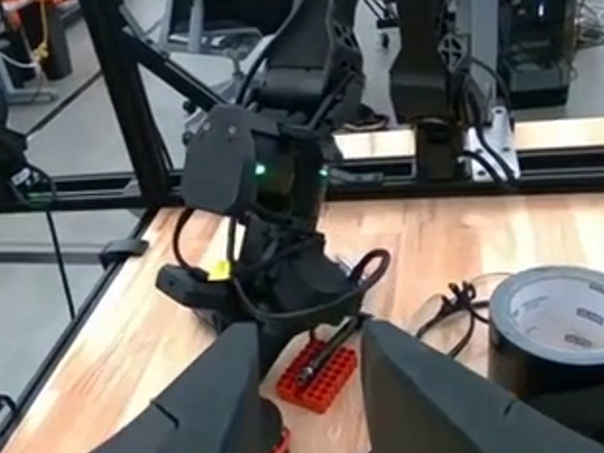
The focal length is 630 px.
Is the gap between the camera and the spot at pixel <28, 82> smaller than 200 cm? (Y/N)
N
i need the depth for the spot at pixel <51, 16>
around 402.1 cm
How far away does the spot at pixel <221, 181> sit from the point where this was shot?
around 43.6 cm
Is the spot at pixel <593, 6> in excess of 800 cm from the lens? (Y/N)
N
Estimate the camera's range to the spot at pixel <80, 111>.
around 347.2 cm
